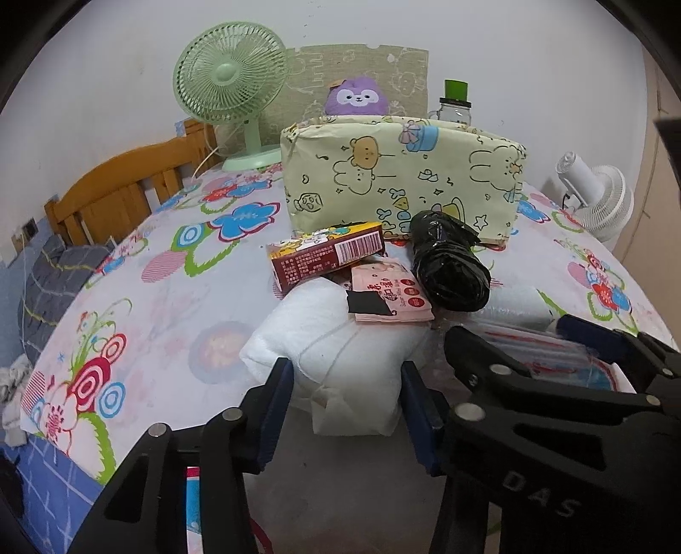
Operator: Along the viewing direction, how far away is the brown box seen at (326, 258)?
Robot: 15.2 cm
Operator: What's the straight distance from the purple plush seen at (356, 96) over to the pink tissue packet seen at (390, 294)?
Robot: 53.1 cm
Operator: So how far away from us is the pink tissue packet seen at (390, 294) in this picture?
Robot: 13.9 cm
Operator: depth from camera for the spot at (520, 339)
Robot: 11.8 cm
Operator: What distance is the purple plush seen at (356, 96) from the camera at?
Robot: 44.5 cm
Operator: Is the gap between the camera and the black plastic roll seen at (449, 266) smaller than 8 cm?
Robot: no
